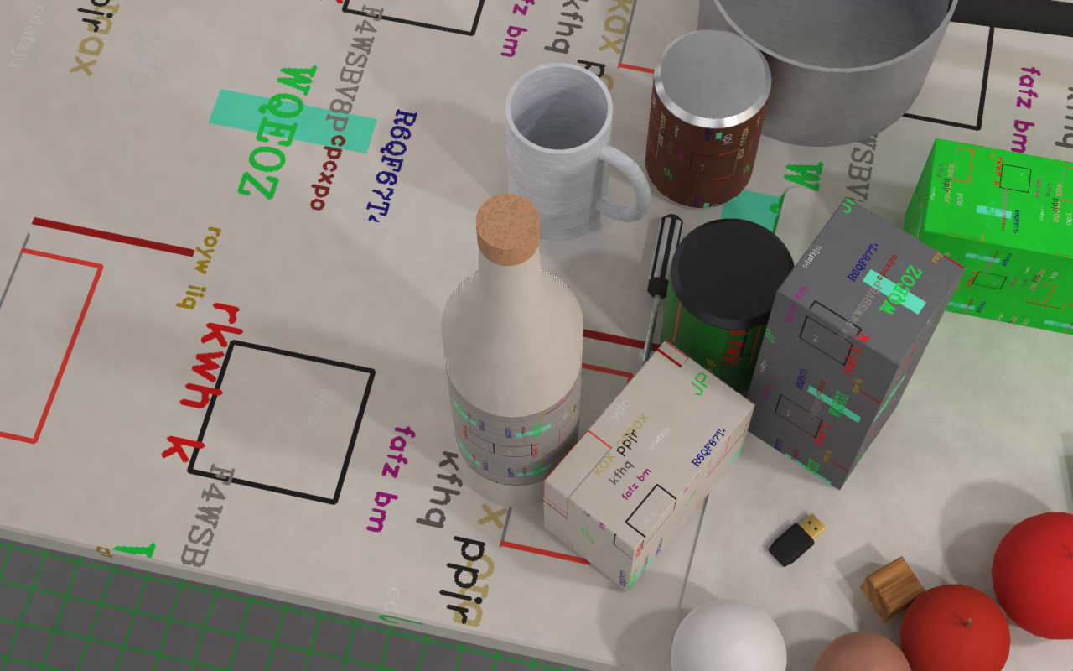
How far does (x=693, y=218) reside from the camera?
1.122m

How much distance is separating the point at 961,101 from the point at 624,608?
0.437 metres

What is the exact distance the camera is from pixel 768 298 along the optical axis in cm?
97.2

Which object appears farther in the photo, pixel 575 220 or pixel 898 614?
pixel 575 220

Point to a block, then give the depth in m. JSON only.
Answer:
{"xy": [892, 589], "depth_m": 0.984}

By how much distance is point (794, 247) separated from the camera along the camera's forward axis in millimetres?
1110

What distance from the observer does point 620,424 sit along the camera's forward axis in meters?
0.966

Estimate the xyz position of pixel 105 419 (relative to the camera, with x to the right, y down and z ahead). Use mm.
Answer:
(-277, 54, 1063)

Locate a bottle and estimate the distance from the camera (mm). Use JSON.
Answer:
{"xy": [512, 360], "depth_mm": 853}

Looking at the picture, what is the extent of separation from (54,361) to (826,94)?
1.748ft

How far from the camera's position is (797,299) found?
878mm

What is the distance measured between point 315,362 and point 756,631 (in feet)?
1.110

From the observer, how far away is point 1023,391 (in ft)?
3.495

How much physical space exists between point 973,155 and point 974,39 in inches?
7.51

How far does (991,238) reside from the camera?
100.1 centimetres

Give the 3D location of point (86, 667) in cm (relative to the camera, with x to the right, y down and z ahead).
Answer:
(-51.9, 38.3, 191.3)

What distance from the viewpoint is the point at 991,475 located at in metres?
1.041

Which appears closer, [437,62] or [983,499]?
[983,499]

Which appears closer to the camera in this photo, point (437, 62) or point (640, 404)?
point (640, 404)
